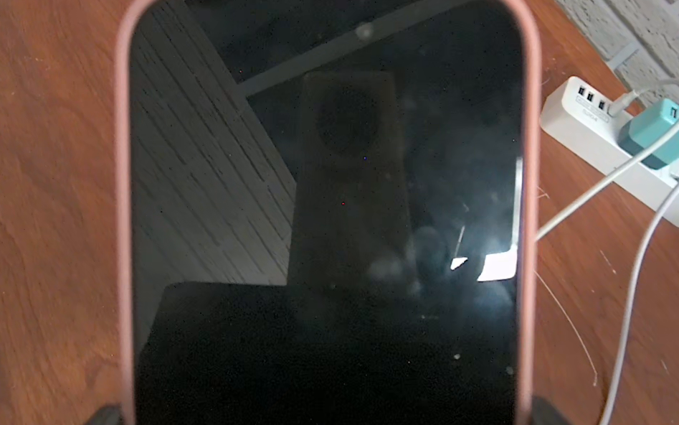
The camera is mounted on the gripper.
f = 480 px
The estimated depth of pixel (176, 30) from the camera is 8cm.
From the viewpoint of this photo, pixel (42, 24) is 33cm away.
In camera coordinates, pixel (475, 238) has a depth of 8cm.
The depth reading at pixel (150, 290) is 8cm.
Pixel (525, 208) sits 8cm from the camera.
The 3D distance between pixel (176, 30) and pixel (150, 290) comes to 4cm.
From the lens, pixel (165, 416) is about 9cm away.
